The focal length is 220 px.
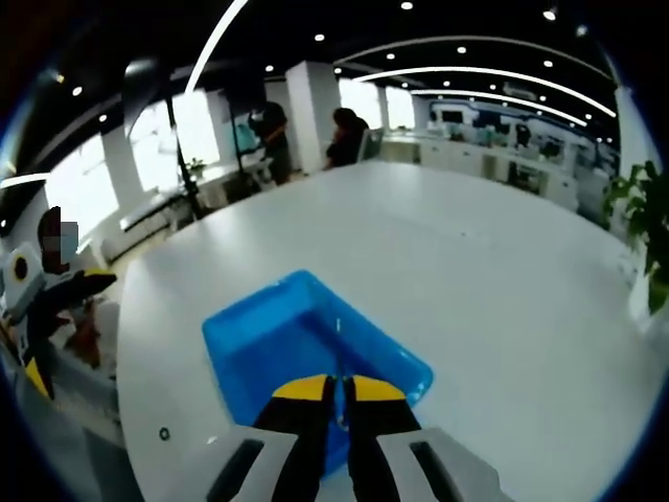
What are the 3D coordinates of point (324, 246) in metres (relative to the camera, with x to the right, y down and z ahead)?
(-0.022, -0.038, 0.380)

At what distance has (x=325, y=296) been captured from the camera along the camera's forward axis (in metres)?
0.208

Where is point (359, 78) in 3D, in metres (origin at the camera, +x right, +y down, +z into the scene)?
(0.488, -4.228, 3.582)

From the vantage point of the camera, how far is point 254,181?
213.2cm

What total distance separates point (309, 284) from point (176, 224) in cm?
218.0

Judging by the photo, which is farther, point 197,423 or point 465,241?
point 465,241

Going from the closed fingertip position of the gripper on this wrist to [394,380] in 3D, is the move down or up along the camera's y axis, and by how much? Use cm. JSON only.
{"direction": "down", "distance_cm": 2.9}

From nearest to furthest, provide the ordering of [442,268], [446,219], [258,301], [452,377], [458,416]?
[458,416]
[452,377]
[258,301]
[442,268]
[446,219]

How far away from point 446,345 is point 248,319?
0.203 m

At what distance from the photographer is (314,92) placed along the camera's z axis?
113.00 inches

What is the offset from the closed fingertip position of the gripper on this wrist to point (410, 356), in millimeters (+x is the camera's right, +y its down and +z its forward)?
(45, -2, 11)

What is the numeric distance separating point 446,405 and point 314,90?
4156mm

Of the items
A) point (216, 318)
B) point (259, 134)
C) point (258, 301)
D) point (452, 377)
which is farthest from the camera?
point (259, 134)

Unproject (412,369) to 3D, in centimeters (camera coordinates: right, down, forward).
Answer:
(5.2, 7.0, 13.5)

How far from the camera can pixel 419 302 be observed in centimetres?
24.8

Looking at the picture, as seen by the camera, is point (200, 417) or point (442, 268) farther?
point (442, 268)

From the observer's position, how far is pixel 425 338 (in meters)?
0.207

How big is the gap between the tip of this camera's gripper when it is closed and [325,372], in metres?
0.072

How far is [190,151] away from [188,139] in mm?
228

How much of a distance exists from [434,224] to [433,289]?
196 mm

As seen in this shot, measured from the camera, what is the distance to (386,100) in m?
4.238

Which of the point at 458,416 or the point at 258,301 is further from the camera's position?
the point at 258,301

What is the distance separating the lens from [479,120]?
3.223 metres

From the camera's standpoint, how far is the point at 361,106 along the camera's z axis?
4.000 metres

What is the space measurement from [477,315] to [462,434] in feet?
0.459

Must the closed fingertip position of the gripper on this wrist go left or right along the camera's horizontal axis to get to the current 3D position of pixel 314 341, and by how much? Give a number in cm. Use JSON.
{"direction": "left", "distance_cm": 2.8}

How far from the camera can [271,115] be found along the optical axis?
5.995 ft
